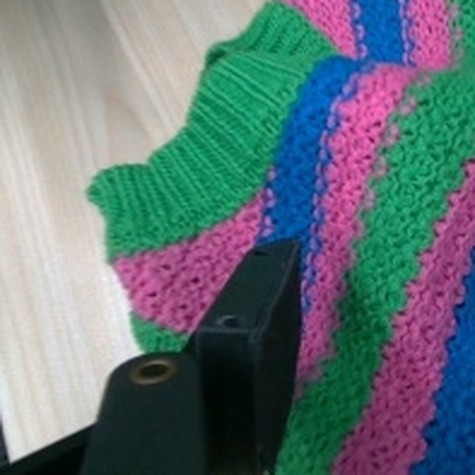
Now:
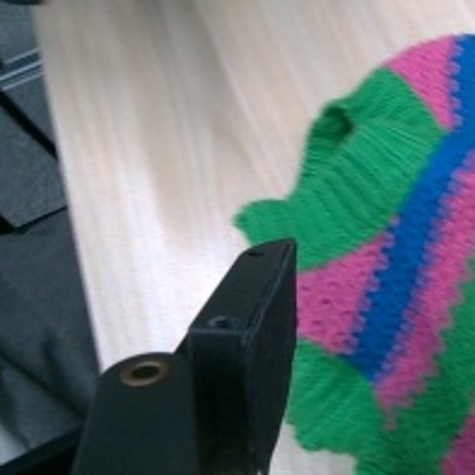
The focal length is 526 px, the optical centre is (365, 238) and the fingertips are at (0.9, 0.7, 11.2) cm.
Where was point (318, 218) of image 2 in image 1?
[183, 180]
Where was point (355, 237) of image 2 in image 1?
[231, 199]
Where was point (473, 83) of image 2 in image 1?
[378, 4]
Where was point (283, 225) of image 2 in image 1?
[140, 193]
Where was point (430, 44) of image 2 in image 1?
out of view
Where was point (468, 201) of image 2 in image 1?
[352, 137]
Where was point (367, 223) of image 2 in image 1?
[242, 180]
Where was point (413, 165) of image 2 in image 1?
[283, 101]
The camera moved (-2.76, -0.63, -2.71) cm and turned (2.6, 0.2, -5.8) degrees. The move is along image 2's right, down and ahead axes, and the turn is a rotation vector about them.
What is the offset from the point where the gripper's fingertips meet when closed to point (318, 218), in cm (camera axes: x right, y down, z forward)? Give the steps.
In image 1: (183, 180)
Lens distortion: small
With the camera's turn undone = (183, 180) rotated by (-2.6, -0.2, 5.8) degrees = (187, 186)
Parallax in x = 187 - 318 = -131 px
Pixels from centre = 187 - 365 = -178 px
Depth = (focal length * move right - pixels from centre * move ahead) / parallax = (526 * (-2.76) - (-178) * (-2.71)) / (-131) = (-1451.76 - 482.38) / (-131) = -1934.14 / (-131) = 14.8 cm
Right of the camera = (x - centre x) * depth / focal length = (318 - 365) * 14.8 / 526 = -1.3 cm
Down from the camera = (y - centre y) * depth / focal length = (218 - 238) * 14.8 / 526 = -0.6 cm
From the fingertips = (right, down, depth) - fingertips = (-1.3, -0.6, 14.8) - (0.9, 0.7, 11.2) = (-2.2, -1.3, 3.6) cm
If I closed now, would that point be between the fingertips? no
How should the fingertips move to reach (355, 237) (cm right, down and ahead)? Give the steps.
In image 1: (231, 199)
Lens distortion: small
With the camera's turn undone = (231, 199) rotated by (-2.6, -0.2, 5.8) degrees = (233, 209)
Parallax in x = 233 - 355 = -122 px
Pixels from centre = 233 - 365 = -132 px
Depth = (focal length * move right - pixels from centre * move ahead) / parallax = (526 * (-2.76) - (-132) * (-2.71)) / (-122) = (-1451.76 - 357.72) / (-122) = -1809.48 / (-122) = 14.8 cm
Right of the camera = (x - centre x) * depth / focal length = (355 - 365) * 14.8 / 526 = -0.3 cm
Down from the camera = (y - centre y) * depth / focal length = (237 - 238) * 14.8 / 526 = 0.0 cm
From the fingertips = (right, down, depth) - fingertips = (-0.3, 0.0, 14.8) - (0.9, 0.7, 11.2) = (-1.2, -0.7, 3.6) cm
If I closed now, would that point be between the fingertips? no
